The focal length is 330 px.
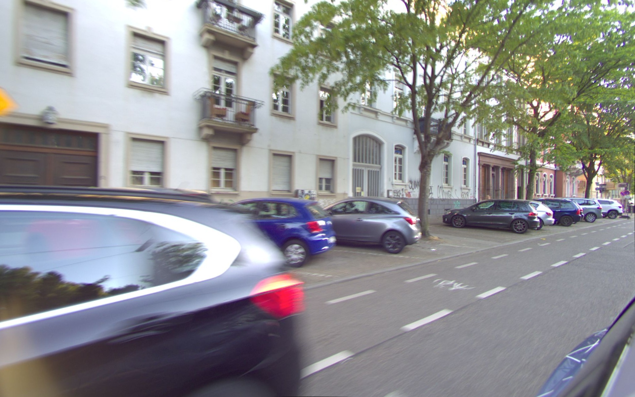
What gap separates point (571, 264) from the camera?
7710mm

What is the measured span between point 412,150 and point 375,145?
10.1ft

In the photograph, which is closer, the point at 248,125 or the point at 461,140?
the point at 248,125

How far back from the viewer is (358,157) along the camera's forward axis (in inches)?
758

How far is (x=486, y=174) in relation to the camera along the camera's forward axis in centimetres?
2631

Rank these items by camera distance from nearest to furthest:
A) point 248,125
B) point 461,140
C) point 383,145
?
point 248,125, point 383,145, point 461,140

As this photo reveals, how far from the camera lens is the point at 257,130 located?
41.7ft

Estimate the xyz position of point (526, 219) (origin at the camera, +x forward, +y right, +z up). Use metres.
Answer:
(14.67, 9.51, -1.06)

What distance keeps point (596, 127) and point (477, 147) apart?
30.5 ft

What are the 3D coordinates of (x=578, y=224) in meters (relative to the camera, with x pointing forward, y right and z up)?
(19.89, 16.06, -1.75)

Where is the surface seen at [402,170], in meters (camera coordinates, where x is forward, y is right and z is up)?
(19.16, 5.19, 1.38)

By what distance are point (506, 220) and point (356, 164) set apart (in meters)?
7.32

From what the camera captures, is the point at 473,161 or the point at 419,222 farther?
the point at 473,161

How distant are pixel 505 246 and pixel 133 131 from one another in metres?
12.5

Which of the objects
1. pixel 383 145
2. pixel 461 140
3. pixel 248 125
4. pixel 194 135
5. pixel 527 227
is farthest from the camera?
pixel 461 140

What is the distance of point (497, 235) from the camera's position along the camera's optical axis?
527 inches

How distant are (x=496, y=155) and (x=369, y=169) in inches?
591

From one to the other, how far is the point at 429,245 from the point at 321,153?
20.8ft

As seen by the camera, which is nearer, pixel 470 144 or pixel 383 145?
pixel 383 145

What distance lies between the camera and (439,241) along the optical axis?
1119cm

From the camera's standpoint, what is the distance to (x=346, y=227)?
9.44 m

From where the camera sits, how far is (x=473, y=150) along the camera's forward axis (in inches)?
951

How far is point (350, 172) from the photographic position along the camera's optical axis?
1598cm
